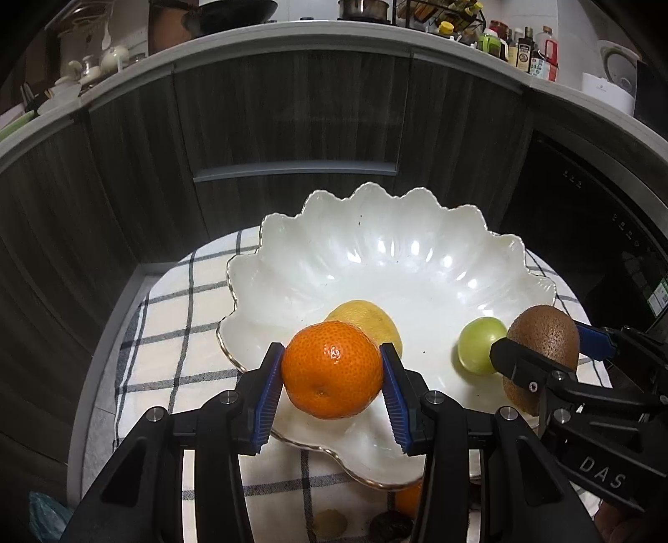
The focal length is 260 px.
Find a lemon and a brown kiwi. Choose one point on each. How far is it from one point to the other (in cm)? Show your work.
Lemon: pixel (360, 313), depth ≈ 17.1 cm
Brown kiwi: pixel (543, 328), depth ≈ 9.8 cm
Difference in the image plane ≈ 9.1 cm
Depth difference = 17.1 − 9.8 = 7.3 cm
Total distance = √(difference in the image plane² + depth difference²) = √(9.1² + 7.3²) = 11.7 cm
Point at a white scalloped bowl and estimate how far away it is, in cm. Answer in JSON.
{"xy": [432, 265], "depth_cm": 27.7}
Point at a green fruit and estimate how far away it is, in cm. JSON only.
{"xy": [481, 332], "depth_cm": 17.1}
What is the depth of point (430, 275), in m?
0.272
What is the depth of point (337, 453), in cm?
11.3
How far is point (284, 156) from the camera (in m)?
0.626
